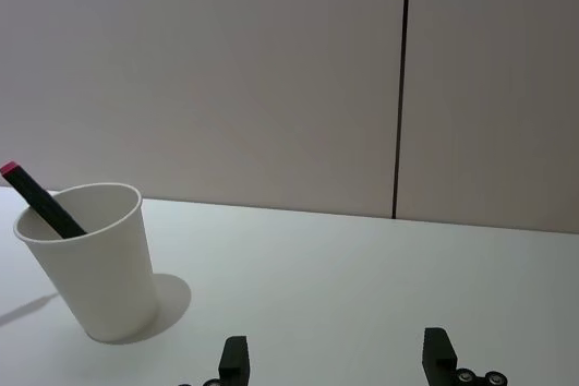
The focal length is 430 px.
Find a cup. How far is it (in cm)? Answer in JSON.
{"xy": [101, 274], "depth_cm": 31.9}
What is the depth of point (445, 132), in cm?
44.5
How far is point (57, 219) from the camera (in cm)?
33.2
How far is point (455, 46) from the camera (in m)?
0.398
